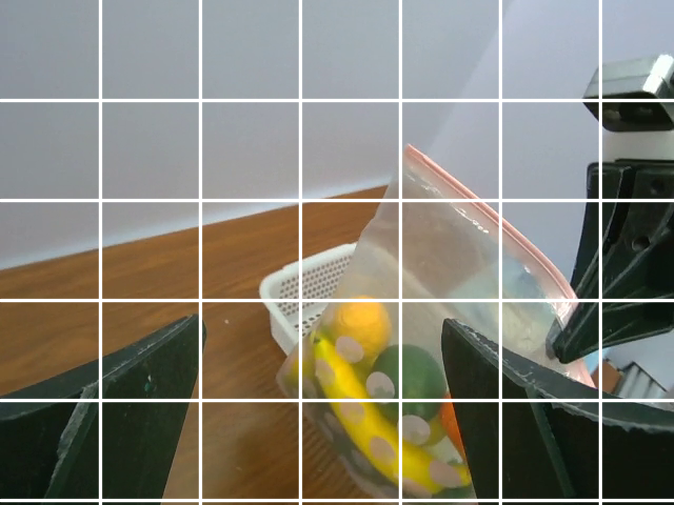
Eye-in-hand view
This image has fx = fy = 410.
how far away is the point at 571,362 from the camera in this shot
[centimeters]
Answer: The distance from the camera to the point at 571,362 is 24 cm.
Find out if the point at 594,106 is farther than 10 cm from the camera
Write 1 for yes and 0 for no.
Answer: 1
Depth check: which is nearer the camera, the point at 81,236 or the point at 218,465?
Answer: Out of the point at 81,236 and the point at 218,465, closest to the camera is the point at 218,465.
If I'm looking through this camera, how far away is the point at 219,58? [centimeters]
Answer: The point at 219,58 is at a depth of 56 cm.
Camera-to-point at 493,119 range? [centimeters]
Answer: The distance between the lens and the point at 493,119 is 102 cm.
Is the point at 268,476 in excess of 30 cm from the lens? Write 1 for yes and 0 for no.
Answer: 1
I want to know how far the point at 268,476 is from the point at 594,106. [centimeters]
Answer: The Euclidean distance from the point at 268,476 to the point at 594,106 measures 51 cm.
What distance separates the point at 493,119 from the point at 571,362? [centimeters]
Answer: Measured in 3D, the distance from the point at 493,119 to the point at 571,362 is 92 cm.
